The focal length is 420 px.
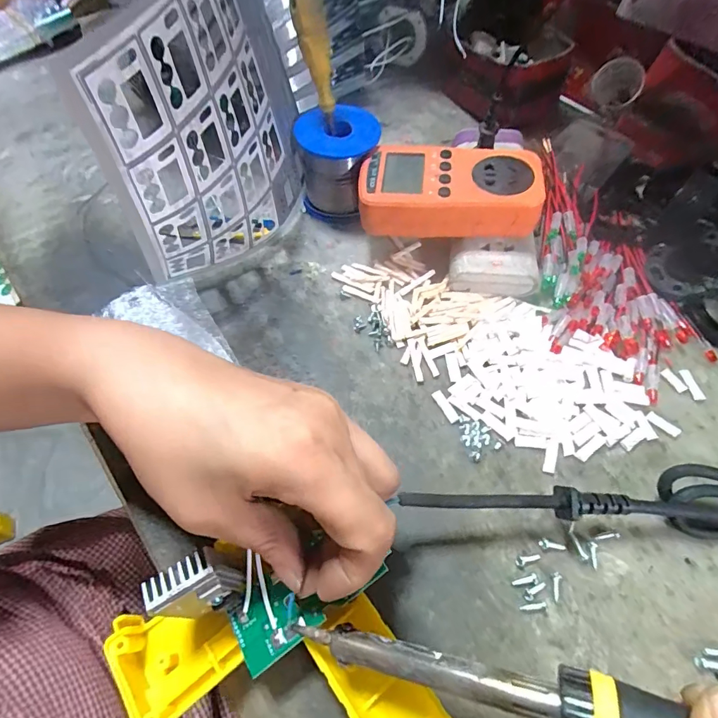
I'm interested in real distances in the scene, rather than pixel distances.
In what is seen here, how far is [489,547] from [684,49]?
417 millimetres

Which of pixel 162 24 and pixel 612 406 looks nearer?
pixel 162 24

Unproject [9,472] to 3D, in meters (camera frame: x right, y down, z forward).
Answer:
(-0.856, 0.277, 1.034)

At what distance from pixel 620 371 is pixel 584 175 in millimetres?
190

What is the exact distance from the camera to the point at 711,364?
295 mm

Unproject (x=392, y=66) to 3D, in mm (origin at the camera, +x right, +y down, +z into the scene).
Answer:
(37, -323, 466)

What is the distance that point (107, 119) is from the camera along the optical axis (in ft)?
0.549

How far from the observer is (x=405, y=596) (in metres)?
0.221

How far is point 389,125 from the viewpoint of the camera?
436 millimetres

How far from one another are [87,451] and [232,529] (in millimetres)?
1151

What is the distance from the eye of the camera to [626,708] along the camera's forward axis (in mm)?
133

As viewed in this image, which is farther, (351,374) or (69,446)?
(69,446)

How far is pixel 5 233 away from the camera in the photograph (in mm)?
342

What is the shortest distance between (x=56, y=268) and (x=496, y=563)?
0.376 m

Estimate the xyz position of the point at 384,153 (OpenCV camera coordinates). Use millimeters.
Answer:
(19, -154, 317)

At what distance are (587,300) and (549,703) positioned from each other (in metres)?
0.247

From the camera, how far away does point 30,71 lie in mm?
449

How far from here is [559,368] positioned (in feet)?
0.938

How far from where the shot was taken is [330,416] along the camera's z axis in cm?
16.3

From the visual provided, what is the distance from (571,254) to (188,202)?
0.270 metres

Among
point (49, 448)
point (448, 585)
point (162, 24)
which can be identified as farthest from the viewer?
point (49, 448)

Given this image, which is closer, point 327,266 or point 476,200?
point 476,200

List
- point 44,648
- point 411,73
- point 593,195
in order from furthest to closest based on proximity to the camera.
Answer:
point 411,73, point 593,195, point 44,648
